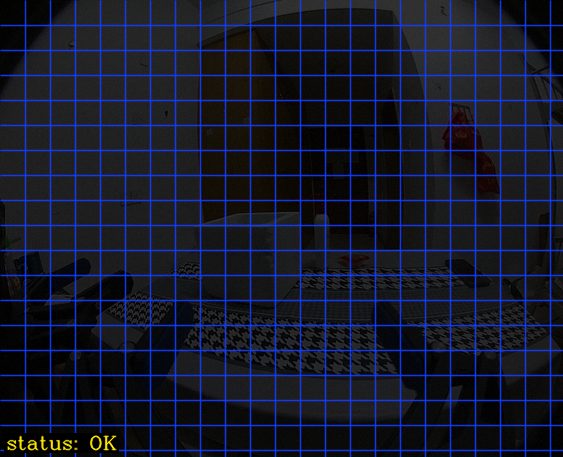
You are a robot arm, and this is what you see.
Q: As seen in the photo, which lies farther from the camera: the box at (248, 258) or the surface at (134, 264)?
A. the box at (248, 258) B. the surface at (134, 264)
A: B. the surface at (134, 264)
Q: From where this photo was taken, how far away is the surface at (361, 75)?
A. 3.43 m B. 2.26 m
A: B. 2.26 m
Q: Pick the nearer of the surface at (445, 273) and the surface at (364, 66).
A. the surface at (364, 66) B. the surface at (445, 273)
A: B. the surface at (445, 273)
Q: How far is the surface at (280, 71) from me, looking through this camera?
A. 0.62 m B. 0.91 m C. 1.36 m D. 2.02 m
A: D. 2.02 m
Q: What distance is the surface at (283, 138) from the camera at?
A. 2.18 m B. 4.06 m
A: A. 2.18 m
